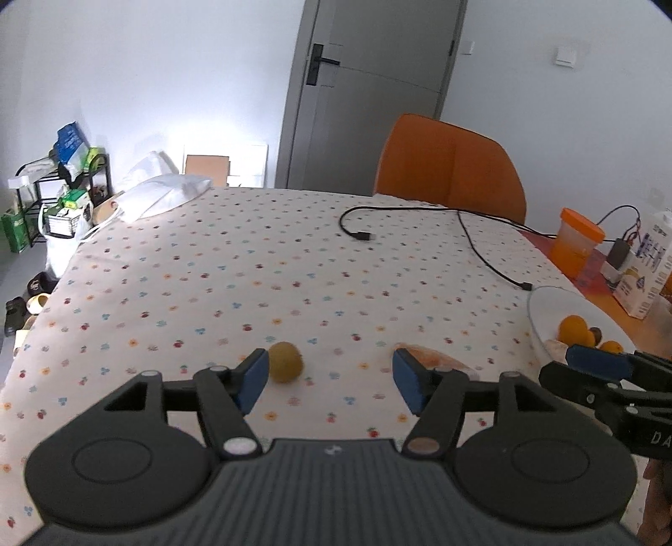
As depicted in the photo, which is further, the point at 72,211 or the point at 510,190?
the point at 72,211

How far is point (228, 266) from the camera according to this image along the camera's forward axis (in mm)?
296

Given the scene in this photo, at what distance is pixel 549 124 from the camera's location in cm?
86.0

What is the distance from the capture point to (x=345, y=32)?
1.215 meters

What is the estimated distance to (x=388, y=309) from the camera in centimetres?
28.7

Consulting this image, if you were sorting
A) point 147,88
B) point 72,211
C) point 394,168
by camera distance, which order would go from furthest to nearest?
point 147,88 → point 72,211 → point 394,168

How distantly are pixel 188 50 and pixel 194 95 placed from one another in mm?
262

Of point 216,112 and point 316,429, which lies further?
point 216,112

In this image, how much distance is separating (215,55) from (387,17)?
907 millimetres

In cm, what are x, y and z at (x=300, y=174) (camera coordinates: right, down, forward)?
(-17.5, -58.4, 165.4)

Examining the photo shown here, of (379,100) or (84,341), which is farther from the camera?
(379,100)

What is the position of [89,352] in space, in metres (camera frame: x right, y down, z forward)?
(-0.183, 0.054, 0.177)

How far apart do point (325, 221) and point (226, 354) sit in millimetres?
253

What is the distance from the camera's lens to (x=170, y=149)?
140.6 cm

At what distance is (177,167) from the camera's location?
1.462m

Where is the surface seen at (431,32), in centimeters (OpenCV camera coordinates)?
(54.6, -136.8, 125.6)

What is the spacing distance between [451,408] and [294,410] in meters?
0.135

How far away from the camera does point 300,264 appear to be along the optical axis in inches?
12.72

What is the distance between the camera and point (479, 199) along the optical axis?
776 millimetres

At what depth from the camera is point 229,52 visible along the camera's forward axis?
118.1 cm

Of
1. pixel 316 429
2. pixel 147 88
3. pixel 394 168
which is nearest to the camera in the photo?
pixel 316 429

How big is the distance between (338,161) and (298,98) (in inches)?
16.61

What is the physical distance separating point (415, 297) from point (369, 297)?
49 mm
